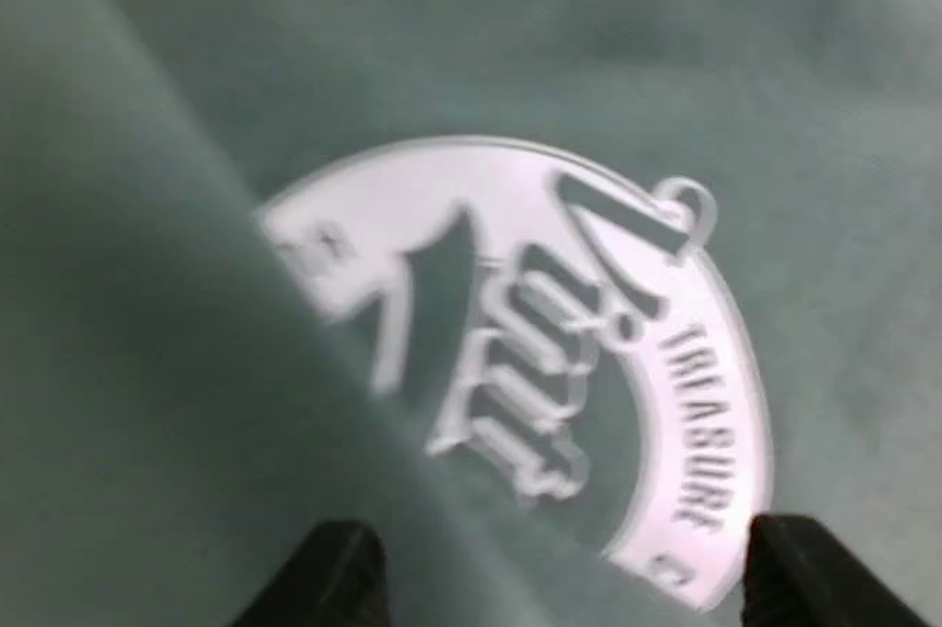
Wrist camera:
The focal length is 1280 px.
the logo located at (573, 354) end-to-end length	0.07 m
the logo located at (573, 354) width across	0.04 m
